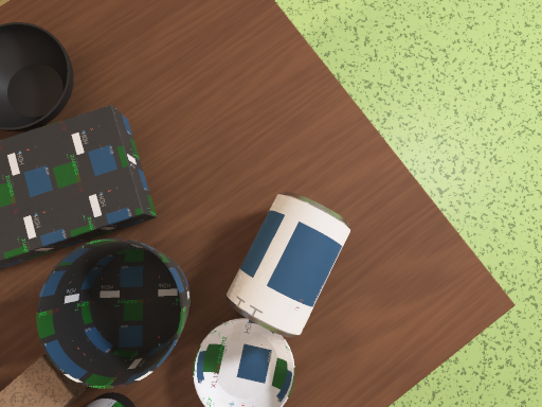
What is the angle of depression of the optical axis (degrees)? 83 degrees
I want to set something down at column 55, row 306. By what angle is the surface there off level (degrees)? 84 degrees
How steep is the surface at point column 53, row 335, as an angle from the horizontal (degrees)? 85 degrees
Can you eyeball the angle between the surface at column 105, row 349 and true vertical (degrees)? 10 degrees
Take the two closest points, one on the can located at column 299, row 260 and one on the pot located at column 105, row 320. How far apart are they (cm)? 3.4 centimetres
